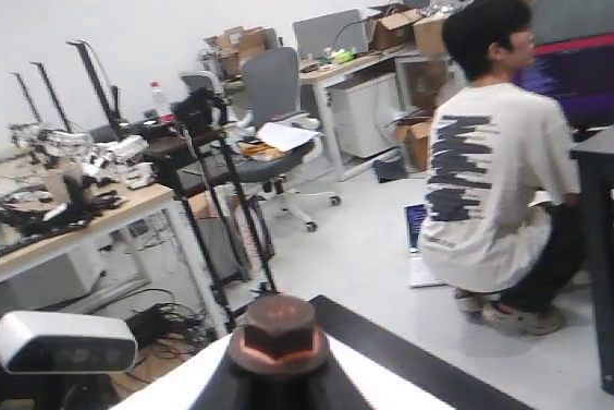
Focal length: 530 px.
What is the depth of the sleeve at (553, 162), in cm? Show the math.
True size ≈ 26.5 cm
Endpoints: (544, 117), (561, 203)
Size in the image = √((561 - 544)² + (203 - 117)²) = 88 px
Depth = focal length × true size / size in the image = 530 × 26.5 / 88 = 159.6 cm
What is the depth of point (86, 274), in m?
3.169
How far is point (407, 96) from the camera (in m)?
3.651
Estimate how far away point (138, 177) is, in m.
2.052
